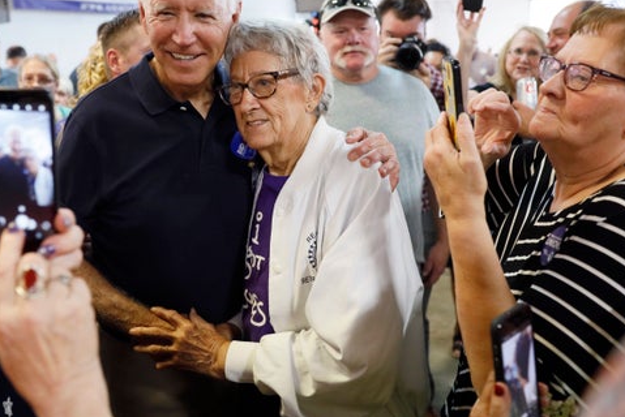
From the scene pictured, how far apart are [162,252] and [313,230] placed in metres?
0.43

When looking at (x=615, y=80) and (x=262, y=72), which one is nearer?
(x=615, y=80)

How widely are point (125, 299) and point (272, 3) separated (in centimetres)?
1243

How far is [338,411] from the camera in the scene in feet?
4.38

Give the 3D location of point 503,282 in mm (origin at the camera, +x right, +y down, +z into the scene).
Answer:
(352, 137, 1089)

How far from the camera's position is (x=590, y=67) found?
1166 mm

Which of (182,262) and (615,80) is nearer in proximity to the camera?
(615,80)

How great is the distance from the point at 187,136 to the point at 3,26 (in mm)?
8366

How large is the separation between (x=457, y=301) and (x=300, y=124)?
2.02 ft

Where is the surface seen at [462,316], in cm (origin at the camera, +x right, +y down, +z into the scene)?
(29, 21, 112)

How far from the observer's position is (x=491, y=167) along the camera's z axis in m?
1.62

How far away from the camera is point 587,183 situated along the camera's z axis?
122 cm

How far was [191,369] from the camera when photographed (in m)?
1.43

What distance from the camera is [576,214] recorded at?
3.74 ft

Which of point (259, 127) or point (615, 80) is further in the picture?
point (259, 127)

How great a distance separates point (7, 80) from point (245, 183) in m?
5.00

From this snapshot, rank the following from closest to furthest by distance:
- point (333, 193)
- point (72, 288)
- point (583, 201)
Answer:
point (72, 288), point (583, 201), point (333, 193)

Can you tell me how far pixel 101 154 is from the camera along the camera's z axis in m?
1.47

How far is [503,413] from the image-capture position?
834 millimetres

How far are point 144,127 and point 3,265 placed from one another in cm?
91

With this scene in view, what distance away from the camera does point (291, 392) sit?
1.29 meters

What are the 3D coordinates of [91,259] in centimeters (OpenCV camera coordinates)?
(-64, 15, 156)

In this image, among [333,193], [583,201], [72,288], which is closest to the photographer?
[72,288]
